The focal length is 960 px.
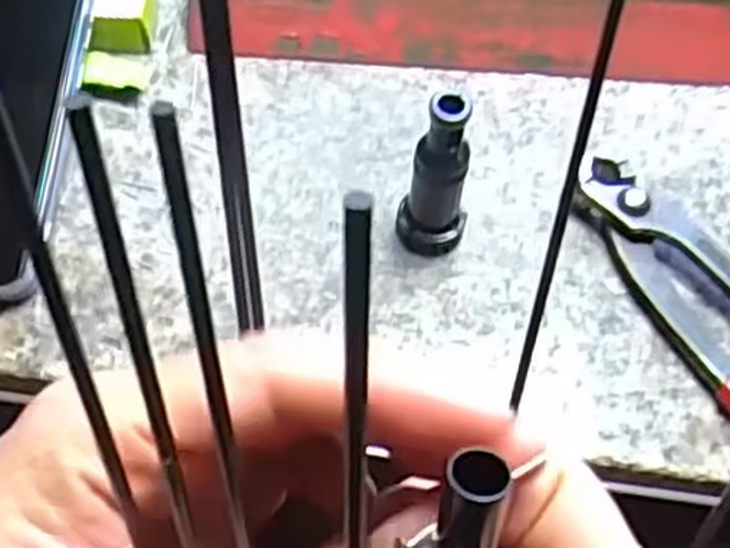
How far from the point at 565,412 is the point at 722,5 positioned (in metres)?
0.181

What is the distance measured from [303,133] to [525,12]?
10.2 centimetres

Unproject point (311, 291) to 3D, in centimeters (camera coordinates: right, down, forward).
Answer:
(-1.9, 0.6, 33.8)

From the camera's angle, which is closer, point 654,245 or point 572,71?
point 654,245

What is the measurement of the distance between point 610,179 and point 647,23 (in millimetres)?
77

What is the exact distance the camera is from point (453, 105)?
299 mm

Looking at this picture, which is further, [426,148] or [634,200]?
[634,200]

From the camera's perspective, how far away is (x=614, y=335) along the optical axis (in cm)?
33.7

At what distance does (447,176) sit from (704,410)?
11.7 cm

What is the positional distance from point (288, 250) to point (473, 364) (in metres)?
0.078

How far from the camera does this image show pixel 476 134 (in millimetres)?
377

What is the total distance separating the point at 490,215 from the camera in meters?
0.359

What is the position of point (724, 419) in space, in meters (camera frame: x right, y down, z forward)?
(0.120, 0.048, 0.322)

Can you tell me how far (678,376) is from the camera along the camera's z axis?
1.083ft

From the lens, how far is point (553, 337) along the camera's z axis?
1.097 ft

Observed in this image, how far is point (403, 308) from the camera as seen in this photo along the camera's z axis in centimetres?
33.7

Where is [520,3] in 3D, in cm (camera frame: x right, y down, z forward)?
(6.2, -10.8, 38.4)

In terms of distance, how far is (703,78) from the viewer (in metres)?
0.392

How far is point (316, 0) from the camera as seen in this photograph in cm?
38.2

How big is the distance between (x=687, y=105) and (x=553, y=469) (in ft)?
0.825

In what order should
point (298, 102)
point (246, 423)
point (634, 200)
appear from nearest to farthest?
1. point (246, 423)
2. point (634, 200)
3. point (298, 102)

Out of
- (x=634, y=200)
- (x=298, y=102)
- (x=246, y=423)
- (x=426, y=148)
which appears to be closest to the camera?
(x=246, y=423)

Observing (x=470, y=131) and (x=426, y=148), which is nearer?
(x=426, y=148)
